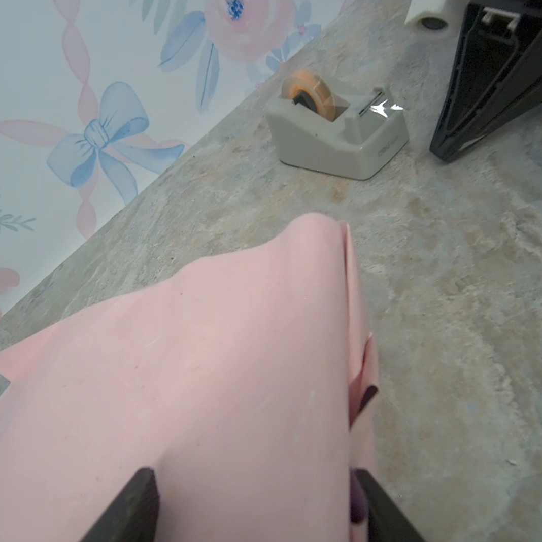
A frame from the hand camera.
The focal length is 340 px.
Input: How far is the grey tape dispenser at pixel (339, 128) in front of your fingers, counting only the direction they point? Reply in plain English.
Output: In the pointing direction, the distance still to close between the jaws and the grey tape dispenser at pixel (339, 128) is 21.7 cm.
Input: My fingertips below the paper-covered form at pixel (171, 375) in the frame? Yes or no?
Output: Yes.
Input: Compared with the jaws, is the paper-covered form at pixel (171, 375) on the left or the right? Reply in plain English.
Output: To bring the tool in line with the paper-covered form at pixel (171, 375), nudge it left.
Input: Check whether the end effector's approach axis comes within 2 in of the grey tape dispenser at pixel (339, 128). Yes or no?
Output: No.
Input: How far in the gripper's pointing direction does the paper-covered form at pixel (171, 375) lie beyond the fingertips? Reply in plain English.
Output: Depth-wise, along the approach, the paper-covered form at pixel (171, 375) lies in front of the fingers by 2.9 cm.
